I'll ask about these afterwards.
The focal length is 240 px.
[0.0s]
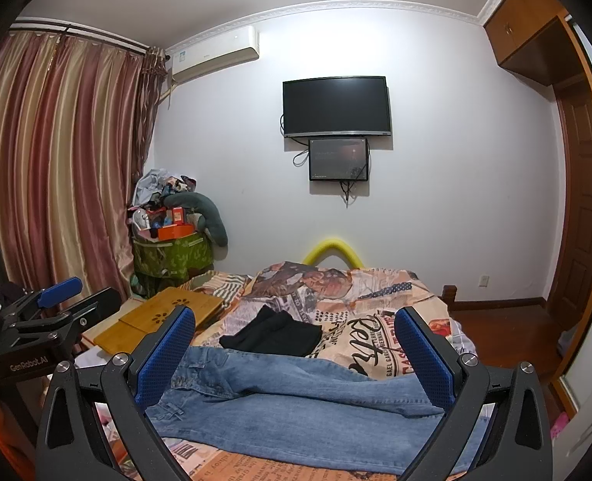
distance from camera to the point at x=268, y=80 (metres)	1.53
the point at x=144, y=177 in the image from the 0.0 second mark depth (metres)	1.76
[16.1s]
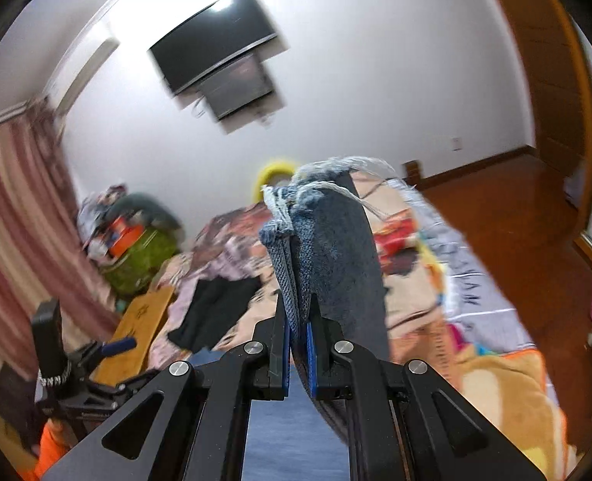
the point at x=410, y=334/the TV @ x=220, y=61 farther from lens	TV @ x=220, y=61
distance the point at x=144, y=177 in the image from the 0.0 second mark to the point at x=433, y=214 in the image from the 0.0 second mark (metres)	2.37
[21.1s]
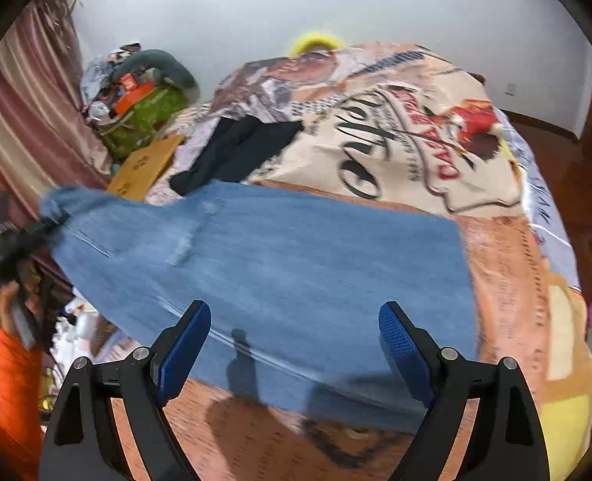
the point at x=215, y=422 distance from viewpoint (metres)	0.12
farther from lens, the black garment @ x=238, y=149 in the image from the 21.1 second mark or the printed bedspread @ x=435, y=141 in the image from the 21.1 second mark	black garment
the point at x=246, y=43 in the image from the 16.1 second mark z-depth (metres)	0.98
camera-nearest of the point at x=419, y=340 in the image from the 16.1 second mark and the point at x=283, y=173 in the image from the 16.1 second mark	point at x=419, y=340 in the image from the 16.1 second mark
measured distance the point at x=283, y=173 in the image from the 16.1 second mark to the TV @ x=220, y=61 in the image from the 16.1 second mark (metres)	0.84
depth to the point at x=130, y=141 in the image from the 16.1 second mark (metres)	1.37
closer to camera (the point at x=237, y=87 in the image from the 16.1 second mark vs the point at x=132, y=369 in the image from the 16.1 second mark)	point at x=132, y=369 in the image from the 16.1 second mark
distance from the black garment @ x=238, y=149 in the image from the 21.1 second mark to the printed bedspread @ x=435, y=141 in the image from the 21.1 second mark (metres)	0.40
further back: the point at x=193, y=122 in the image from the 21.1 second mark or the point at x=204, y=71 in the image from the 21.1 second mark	point at x=204, y=71 in the image from the 21.1 second mark
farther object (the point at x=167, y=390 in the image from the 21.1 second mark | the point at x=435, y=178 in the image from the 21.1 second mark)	point at x=435, y=178 in the image from the 21.1 second mark
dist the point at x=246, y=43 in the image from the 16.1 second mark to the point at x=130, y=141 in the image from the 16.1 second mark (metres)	1.11
